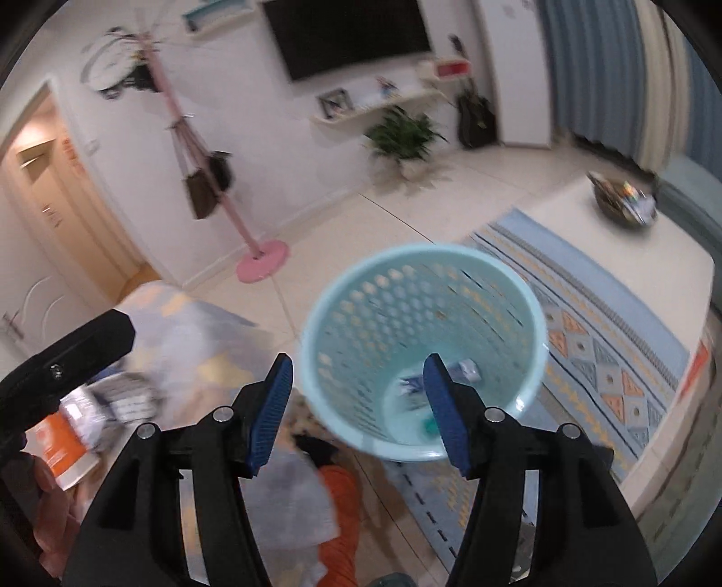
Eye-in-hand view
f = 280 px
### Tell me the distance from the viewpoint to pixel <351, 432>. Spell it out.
Twenty-two centimetres

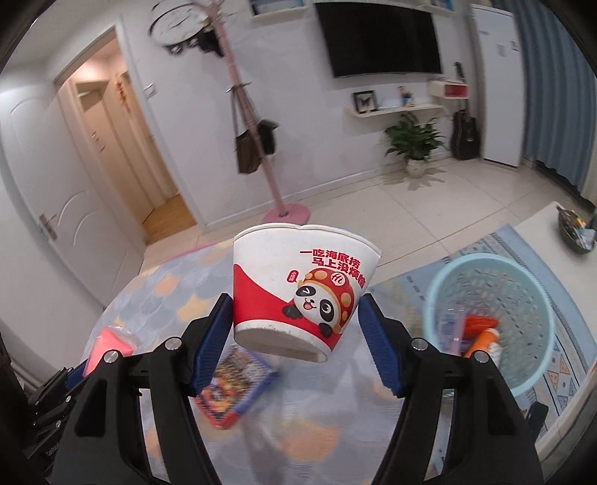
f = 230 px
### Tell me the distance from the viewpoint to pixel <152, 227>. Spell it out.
Two hundred thirty-six centimetres

